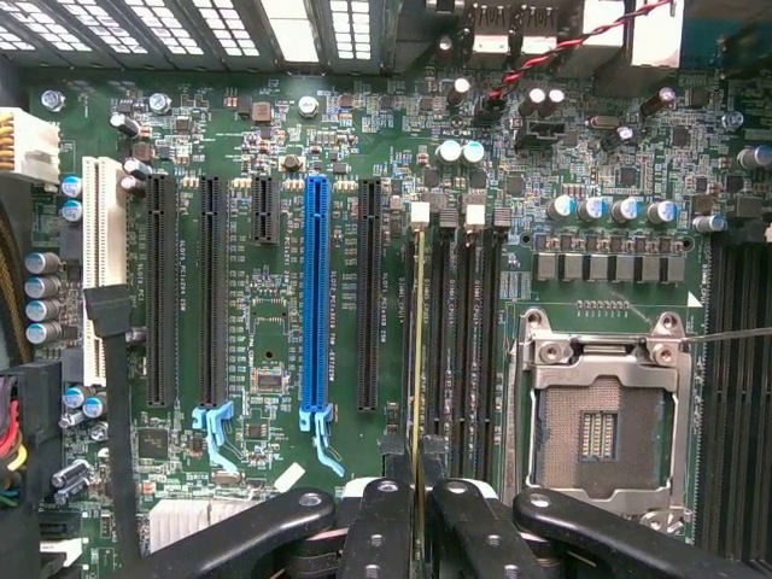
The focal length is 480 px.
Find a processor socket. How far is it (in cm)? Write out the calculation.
Position in the image: (601, 398)
Edges: (515, 420), (688, 421)
Apparent size = sqrt((688 - 515)**2 + (421 - 420)**2) = 173 px
Physical size ~ 7.2 cm
Depth = focal length * physical size / apparent size = 480 * 7.2 / 173 = 20.0 cm
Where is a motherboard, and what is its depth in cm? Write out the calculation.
Position in the image: (357, 262)
Edges: (33, 325), (706, 315)
Apparent size = sqrt((706 - 33)**2 + (325 - 315)**2) = 673 px
Physical size ~ 26.9 cm
Depth = focal length * physical size / apparent size = 480 * 26.9 / 673 = 19.2 cm
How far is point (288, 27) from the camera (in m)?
0.154
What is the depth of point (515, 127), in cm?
18.9
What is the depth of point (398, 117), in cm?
18.8
